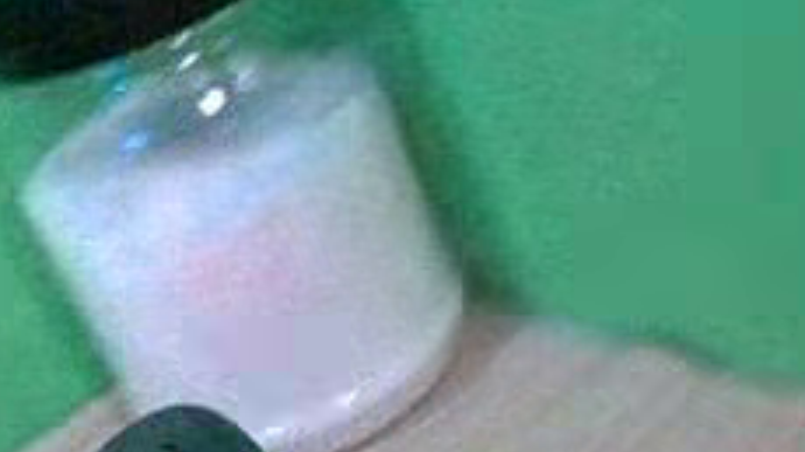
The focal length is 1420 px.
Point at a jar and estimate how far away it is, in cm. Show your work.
Location: (194, 127)
Opposite edges: (47, 253), (382, 85)
Size in the image = √((382 - 47)² + (253 - 85)²) = 375 px
Physical size ≈ 10.7 cm
Distance = focal length × physical size / size in the image = 1420 × 10.7 / 375 = 40.5 cm
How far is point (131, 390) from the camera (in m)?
0.437
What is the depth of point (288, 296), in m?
0.393
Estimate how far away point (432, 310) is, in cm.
41.7
